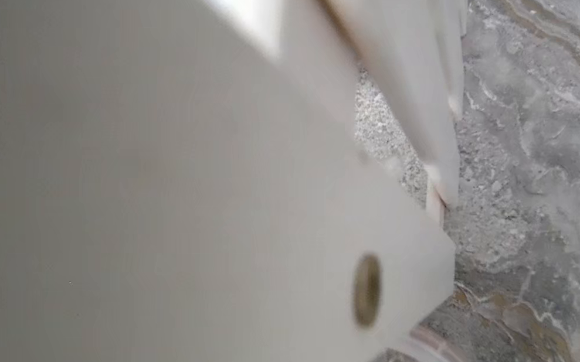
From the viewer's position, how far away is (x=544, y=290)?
139mm

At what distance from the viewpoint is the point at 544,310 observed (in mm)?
137

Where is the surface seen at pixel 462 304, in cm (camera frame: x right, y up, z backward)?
(7.2, -4.8, -15.2)

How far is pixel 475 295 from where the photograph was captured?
0.15 m

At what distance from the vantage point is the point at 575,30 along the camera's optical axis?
15.1 cm

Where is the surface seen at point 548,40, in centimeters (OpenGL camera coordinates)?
(11.0, 5.6, -15.6)

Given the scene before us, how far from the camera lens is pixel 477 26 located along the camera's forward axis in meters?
0.17

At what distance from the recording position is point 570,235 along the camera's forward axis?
0.453 feet

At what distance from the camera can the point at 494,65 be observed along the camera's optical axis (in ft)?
0.54

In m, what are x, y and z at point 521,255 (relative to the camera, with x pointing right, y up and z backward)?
(0.095, -0.028, -0.145)

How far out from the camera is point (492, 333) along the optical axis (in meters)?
0.14

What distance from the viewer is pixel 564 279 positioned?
13.6cm
